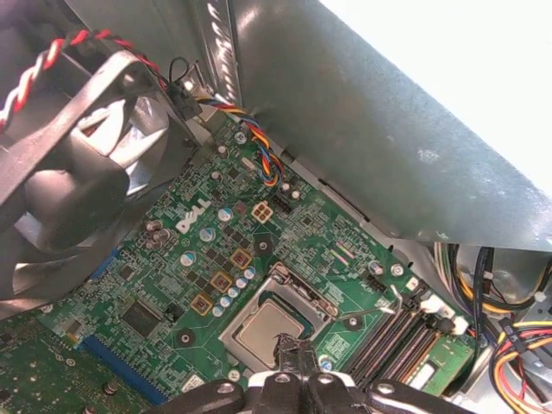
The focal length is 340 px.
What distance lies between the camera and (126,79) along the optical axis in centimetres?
8.1

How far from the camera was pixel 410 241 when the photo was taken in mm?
235

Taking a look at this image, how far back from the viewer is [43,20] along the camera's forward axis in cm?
8.2

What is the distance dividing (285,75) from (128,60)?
71 millimetres

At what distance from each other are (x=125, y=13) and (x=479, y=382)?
0.946ft

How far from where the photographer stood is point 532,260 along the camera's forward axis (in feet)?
0.792

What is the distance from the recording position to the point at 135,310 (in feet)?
0.694

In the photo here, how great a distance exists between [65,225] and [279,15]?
0.304 ft

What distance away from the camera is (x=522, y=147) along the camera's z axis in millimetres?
82

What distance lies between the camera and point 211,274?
217 mm

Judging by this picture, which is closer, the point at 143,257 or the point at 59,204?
the point at 59,204

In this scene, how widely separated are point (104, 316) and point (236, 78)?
165 mm

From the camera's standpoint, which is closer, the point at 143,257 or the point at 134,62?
the point at 134,62

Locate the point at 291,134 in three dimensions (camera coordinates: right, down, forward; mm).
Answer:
(9, -44, 193)

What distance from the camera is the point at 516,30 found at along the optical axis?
0.273 ft

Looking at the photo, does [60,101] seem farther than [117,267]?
No

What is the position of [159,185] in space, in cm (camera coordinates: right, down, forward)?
(-5.7, -1.2, 16.6)
